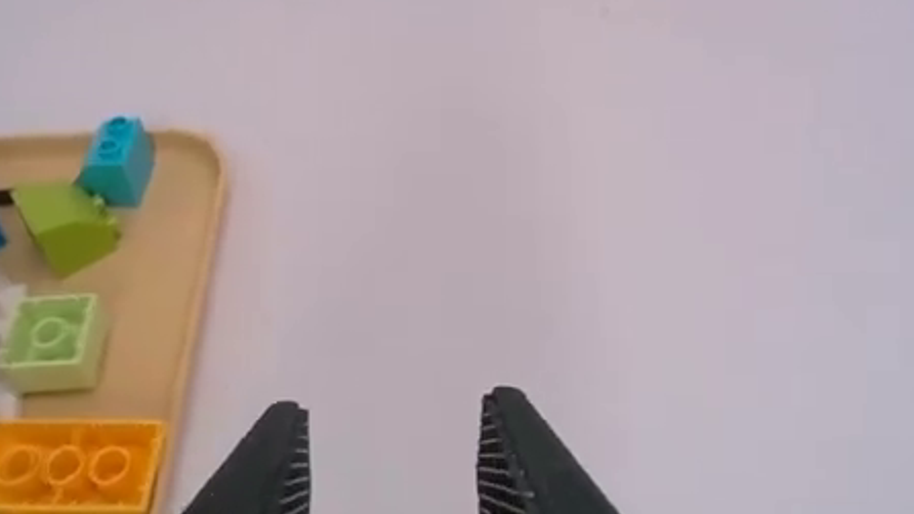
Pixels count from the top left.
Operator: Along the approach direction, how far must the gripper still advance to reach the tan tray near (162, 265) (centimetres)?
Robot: Around 22.7 cm
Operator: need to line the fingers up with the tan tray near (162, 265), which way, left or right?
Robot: Left
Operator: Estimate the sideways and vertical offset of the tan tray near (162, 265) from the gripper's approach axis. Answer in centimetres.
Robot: 10.3 cm to the left, then 13.1 cm down
